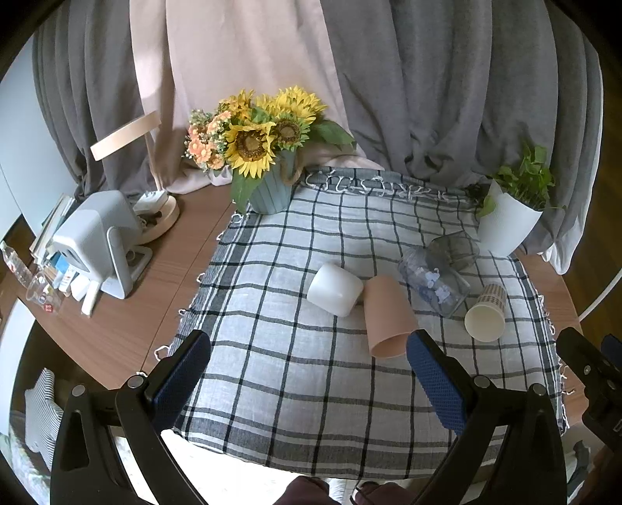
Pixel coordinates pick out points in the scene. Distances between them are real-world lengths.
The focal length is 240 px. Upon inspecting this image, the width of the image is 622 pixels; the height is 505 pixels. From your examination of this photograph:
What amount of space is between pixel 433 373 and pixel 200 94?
2.005 feet

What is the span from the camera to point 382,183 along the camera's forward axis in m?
0.547

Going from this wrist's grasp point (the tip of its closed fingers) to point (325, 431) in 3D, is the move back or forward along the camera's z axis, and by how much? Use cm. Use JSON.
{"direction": "forward", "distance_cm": 11.3}

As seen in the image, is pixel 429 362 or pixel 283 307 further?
pixel 283 307

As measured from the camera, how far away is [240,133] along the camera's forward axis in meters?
0.323

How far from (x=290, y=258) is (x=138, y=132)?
1.363ft

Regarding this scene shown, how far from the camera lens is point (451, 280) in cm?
30.9

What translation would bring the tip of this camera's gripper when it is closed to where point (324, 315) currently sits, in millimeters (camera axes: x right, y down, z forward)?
(25, 44, 226)

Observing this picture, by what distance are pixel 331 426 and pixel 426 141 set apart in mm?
583

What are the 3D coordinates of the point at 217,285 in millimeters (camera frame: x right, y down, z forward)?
(-158, 38, 396)

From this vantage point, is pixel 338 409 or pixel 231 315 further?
pixel 231 315

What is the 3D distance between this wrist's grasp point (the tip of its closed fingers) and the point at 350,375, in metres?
0.208

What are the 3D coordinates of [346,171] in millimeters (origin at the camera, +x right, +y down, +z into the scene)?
(98, -233, 564)

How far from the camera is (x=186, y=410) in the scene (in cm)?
25.4

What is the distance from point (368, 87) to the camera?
0.387 metres

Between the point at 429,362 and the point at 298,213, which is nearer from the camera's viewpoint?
the point at 429,362

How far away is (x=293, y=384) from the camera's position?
0.288 meters

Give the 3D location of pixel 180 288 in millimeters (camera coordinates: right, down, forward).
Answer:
(-240, 47, 402)

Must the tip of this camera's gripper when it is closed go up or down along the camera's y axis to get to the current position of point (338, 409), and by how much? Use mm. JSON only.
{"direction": "down", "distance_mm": 151}

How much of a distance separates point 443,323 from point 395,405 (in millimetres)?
157

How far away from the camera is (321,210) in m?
0.527

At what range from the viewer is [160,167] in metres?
0.571

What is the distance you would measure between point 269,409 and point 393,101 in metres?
0.579

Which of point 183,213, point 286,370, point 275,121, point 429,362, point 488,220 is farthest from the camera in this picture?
point 183,213

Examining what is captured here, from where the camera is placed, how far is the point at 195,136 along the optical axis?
12.82 inches

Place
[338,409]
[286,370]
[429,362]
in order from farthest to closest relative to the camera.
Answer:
[286,370] → [338,409] → [429,362]

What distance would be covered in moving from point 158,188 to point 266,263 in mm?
443
